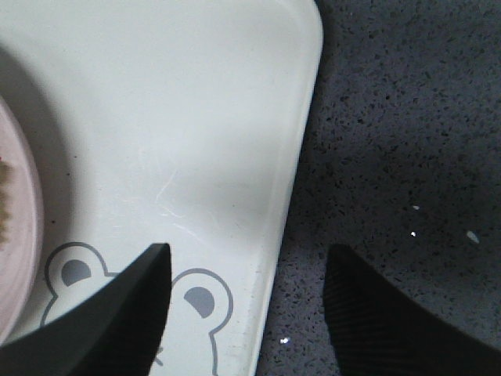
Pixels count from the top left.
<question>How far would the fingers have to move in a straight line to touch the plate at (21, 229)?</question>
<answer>149 mm.</answer>
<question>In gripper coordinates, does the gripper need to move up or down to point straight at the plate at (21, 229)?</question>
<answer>Down.</answer>
